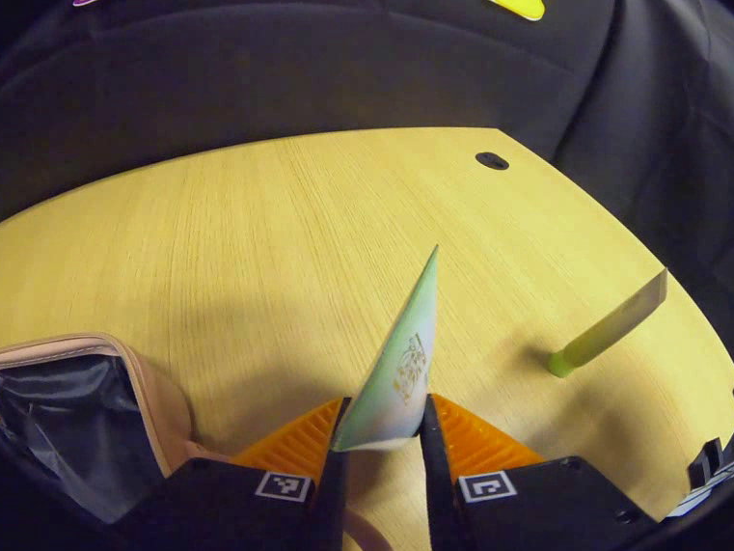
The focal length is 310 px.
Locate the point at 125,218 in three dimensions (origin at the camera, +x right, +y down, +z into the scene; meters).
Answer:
(-0.275, -0.067, 0.266)

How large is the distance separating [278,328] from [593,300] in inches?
12.14

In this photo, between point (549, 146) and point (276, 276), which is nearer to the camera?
point (276, 276)

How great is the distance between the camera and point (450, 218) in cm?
31.7

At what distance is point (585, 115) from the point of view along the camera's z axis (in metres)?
0.469

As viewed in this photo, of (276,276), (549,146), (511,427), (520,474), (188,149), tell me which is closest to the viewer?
(520,474)

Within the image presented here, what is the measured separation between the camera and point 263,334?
0.703ft

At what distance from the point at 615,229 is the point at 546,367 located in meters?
0.316

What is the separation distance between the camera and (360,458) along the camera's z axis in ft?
0.534

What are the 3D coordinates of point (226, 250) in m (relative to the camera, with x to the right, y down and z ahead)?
(-0.128, -0.024, 0.259)

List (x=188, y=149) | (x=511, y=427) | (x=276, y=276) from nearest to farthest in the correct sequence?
1. (x=511, y=427)
2. (x=276, y=276)
3. (x=188, y=149)

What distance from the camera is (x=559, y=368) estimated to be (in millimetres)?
205

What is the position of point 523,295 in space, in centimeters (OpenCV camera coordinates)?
(14.5, 2.3, 26.1)

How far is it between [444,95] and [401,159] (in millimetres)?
161

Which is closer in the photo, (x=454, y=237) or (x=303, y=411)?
(x=303, y=411)

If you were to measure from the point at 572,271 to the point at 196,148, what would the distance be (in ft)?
1.668

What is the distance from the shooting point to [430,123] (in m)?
0.453

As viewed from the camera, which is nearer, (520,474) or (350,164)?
(520,474)

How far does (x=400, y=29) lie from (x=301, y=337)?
15.96 inches

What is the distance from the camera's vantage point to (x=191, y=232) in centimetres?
26.7

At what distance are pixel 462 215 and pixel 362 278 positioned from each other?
14.9cm

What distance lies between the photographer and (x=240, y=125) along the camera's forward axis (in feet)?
1.118

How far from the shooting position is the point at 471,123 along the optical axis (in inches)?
18.67
